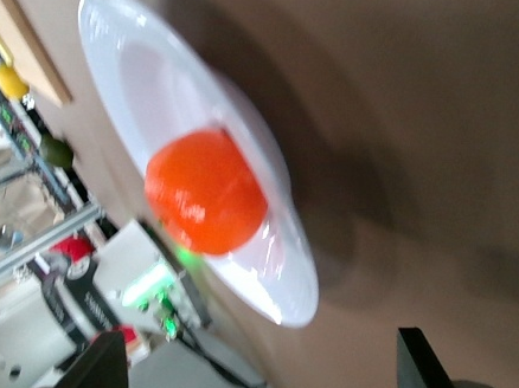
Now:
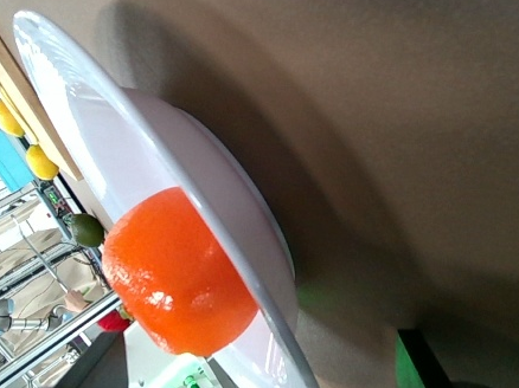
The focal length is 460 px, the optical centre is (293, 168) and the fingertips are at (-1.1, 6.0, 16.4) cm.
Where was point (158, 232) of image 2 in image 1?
[198, 160]
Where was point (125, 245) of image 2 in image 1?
[169, 169]
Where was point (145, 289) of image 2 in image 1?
[183, 204]
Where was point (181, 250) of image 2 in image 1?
[215, 175]
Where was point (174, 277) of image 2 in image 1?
[208, 195]
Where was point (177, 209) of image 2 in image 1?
[214, 143]
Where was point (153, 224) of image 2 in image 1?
[194, 154]
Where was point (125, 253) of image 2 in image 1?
[169, 176]
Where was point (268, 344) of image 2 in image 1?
[267, 249]
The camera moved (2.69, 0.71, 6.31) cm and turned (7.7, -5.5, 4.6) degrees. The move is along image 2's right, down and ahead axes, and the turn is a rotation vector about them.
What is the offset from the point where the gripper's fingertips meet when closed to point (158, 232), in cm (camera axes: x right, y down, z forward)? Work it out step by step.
Same point in image 1: (198, 160)
Lens distortion: small
Corrected for the turn = (198, 160) rotated by (-7.7, 5.5, -4.6) degrees = (245, 228)
Parallax in x = 245 - 158 = 87 px
Pixels from centre = 245 - 293 = -48 px
Depth = (focal length · move right - pixels from centre · move ahead) / parallax = (460 · 2.69 - (-48) · 6.31) / 87 = (1237.4 - (-302.88)) / 87 = 1540.28 / 87 = 17.7 cm
Right of the camera = (x - centre x) · depth / focal length = (158 - 293) · 17.7 / 460 = -5.2 cm
Down from the camera = (y - centre y) · depth / focal length = (232 - 168) · 17.7 / 460 = 2.5 cm
From the fingertips = (right, down, depth) - fingertips = (-5.2, 2.5, 17.7) - (-1.1, 6.0, 16.4) = (-4.1, -3.5, 1.3) cm
Between the fingers? no
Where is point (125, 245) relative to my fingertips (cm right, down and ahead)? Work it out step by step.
Same point in image 1: (169, 169)
Lens distortion: small
Corrected for the turn = (169, 169) rotated by (-7.7, 5.5, -4.6) degrees = (217, 239)
Parallax in x = 217 - 125 = 92 px
Pixels from centre = 217 - 293 = -76 px
Depth = (focal length · move right - pixels from centre · move ahead) / parallax = (460 · 2.69 - (-76) · 6.31) / 92 = (1237.4 - (-479.56)) / 92 = 1716.96 / 92 = 18.7 cm
Right of the camera = (x - centre x) · depth / focal length = (125 - 293) · 18.7 / 460 = -6.8 cm
Down from the camera = (y - centre y) · depth / focal length = (245 - 168) · 18.7 / 460 = 3.1 cm
From the fingertips = (right, down, depth) - fingertips = (-6.8, 3.1, 18.7) - (-1.1, 6.0, 16.4) = (-5.7, -2.9, 2.3) cm
Between the fingers? no
